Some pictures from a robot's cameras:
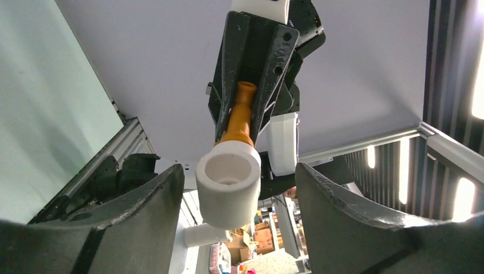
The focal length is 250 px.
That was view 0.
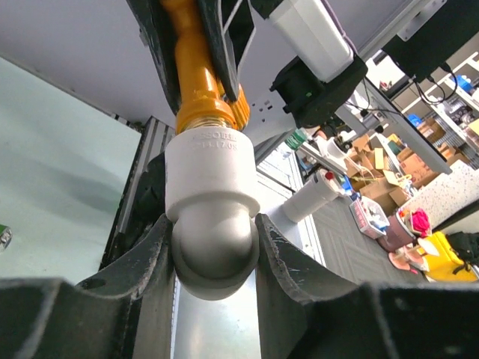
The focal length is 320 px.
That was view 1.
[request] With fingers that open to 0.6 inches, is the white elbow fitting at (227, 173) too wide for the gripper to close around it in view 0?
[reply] yes
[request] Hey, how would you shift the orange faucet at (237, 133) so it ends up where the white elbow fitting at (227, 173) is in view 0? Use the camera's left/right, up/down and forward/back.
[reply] left by 0.2 inches, then down by 1.0 inches, then back by 1.7 inches
